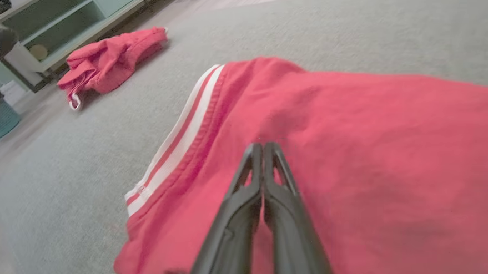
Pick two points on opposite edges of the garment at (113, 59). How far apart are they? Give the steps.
True size ≈ 18.2 cm
Opposite edges: (61, 88), (165, 32)
Apparent size = √((165 - 61)² + (88 - 32)²) = 118 px
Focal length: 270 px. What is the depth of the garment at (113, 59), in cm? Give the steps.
Depth = focal length × true size / apparent size = 270 × 18.2 / 118 = 41.6 cm
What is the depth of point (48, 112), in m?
1.54
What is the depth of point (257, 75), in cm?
17.1
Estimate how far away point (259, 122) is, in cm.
13.3
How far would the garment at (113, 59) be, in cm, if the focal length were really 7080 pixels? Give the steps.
Depth = focal length × true size / apparent size = 7080 × 18.2 / 118 = 1092.0 cm
